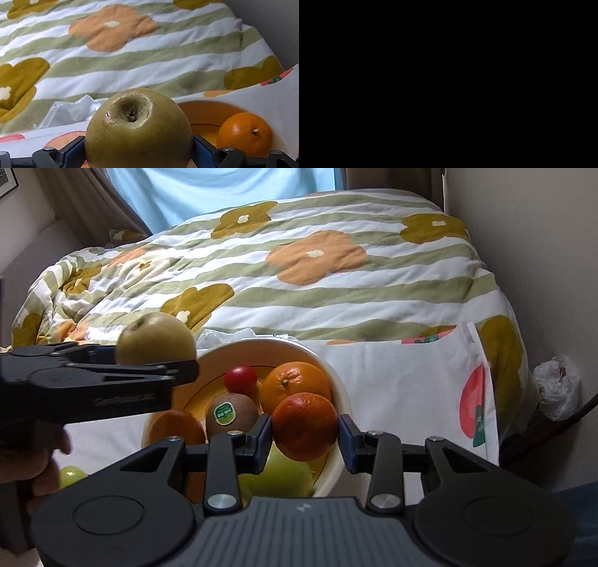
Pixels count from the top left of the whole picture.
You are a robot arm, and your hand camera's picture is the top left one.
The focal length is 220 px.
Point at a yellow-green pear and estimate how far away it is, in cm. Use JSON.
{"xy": [138, 141], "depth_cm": 10.9}
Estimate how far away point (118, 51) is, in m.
0.635
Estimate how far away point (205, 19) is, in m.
0.721
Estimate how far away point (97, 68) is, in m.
0.584
